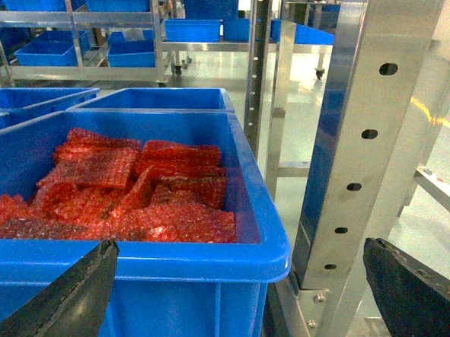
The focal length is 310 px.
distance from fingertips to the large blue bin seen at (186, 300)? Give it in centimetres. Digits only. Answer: 10.4
